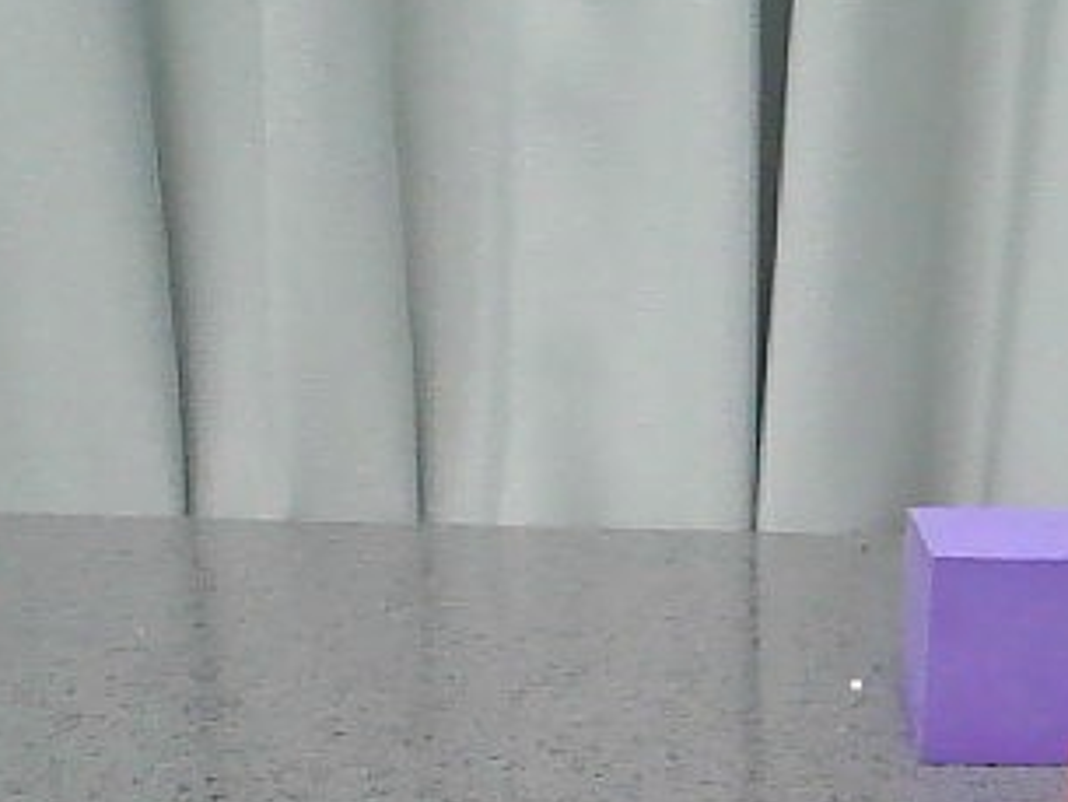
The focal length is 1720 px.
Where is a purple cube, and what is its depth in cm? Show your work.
Location: (1024, 600)
Edges: (1029, 509), (1029, 761)
Size in the image = 761 - 509 = 252 px
Real size ≈ 7.2 cm
Distance from the camera = focal length * real size / size in the image = 1720 * 7.2 / 252 = 49.1 cm
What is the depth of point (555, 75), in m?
0.669
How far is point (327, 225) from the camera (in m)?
0.678
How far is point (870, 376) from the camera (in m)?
0.703
